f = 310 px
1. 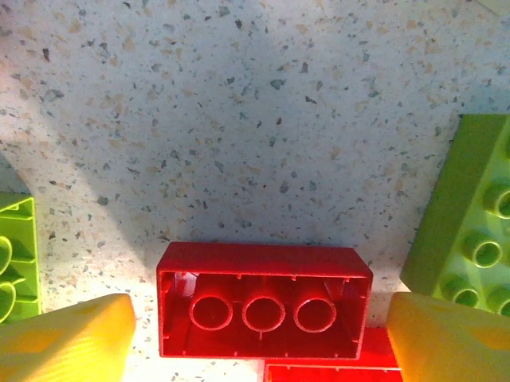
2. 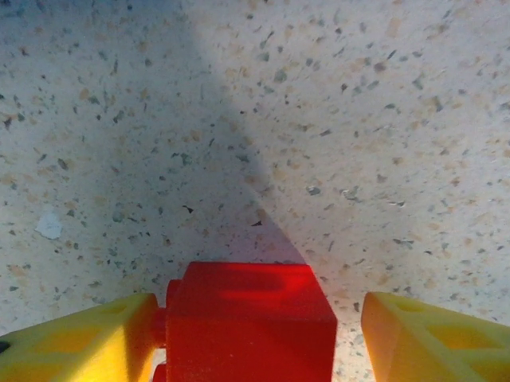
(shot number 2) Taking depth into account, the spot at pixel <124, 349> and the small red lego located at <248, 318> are 2.9 cm apart.
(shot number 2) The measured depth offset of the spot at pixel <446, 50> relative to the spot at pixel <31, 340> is 2.6 cm.
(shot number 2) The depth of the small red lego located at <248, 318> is 6.9 cm.
